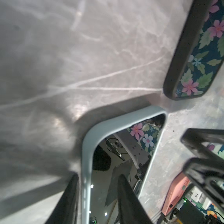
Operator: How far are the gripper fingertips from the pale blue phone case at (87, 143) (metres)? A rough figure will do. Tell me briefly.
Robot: My estimate: 0.03 metres.
